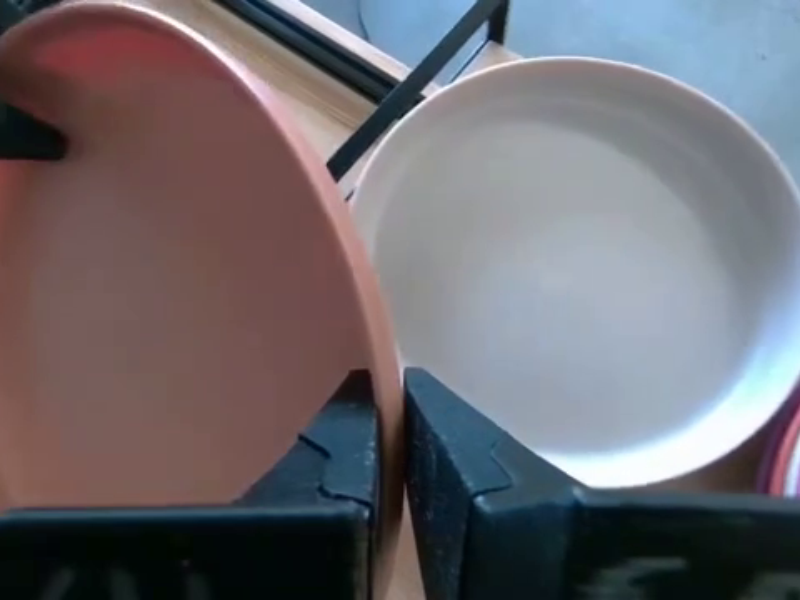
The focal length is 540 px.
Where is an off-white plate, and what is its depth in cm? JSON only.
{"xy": [594, 250], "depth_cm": 25.3}
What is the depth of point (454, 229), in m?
0.265
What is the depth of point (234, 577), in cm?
3.5
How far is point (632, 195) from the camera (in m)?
0.257
